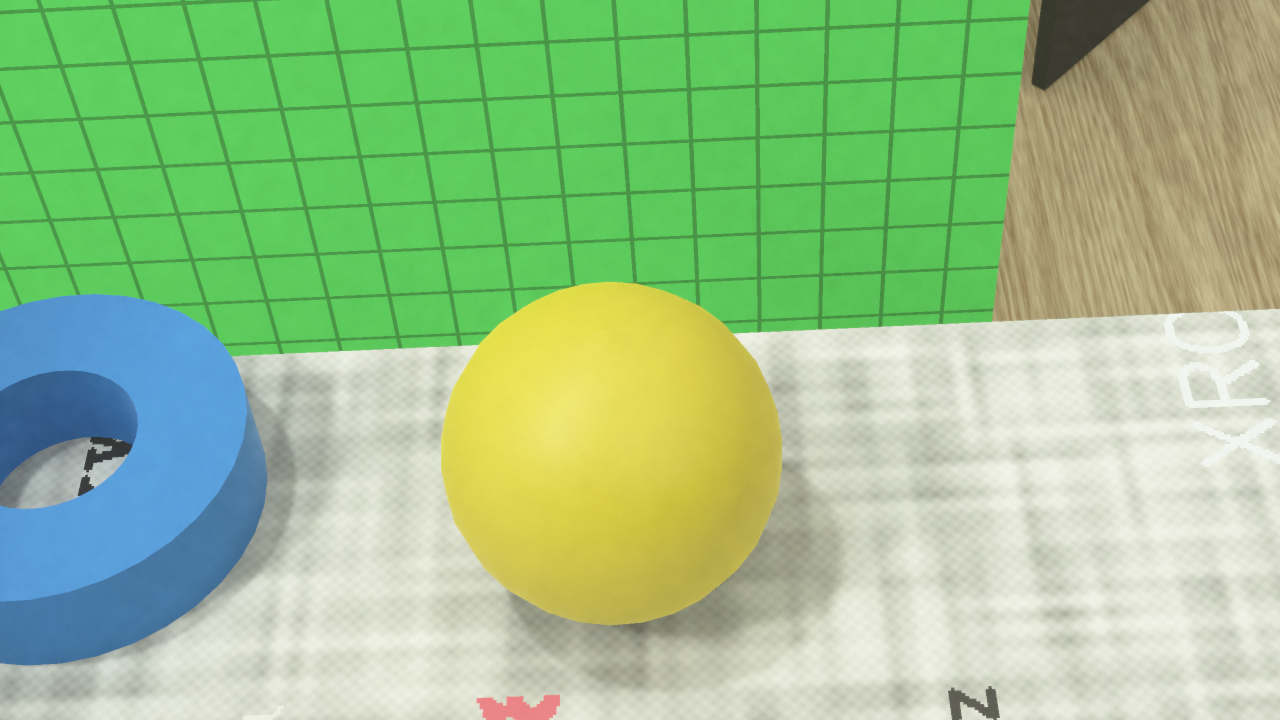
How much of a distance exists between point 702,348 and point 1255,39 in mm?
1517

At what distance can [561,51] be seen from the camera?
772 mm

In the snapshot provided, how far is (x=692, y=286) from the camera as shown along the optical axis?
2.858ft

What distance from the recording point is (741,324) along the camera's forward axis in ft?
2.920

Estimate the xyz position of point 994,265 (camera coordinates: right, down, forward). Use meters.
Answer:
(0.157, -0.042, 0.864)

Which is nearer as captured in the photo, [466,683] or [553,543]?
[553,543]

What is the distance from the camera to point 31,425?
364mm

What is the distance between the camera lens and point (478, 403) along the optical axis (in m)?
0.307

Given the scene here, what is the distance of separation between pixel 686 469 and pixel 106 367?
4.75 inches

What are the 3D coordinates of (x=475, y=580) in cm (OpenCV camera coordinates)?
(-2.9, 3.9, 34.3)

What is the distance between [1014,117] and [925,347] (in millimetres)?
447

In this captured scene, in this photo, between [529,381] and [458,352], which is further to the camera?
[458,352]

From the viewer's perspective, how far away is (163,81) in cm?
78.0

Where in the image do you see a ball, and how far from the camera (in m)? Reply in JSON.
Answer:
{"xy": [611, 453], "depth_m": 0.296}

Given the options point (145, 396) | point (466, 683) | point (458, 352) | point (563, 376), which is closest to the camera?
point (563, 376)

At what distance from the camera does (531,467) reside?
0.981 ft

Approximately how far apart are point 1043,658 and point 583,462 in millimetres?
89

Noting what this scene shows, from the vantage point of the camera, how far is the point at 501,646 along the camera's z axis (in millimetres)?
334
